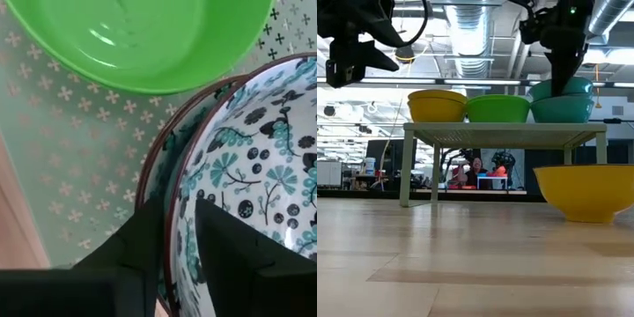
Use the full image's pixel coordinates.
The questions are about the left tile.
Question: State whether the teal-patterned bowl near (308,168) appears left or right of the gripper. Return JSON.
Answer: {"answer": "right"}

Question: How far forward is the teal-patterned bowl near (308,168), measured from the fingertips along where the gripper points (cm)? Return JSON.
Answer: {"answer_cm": 4.2}

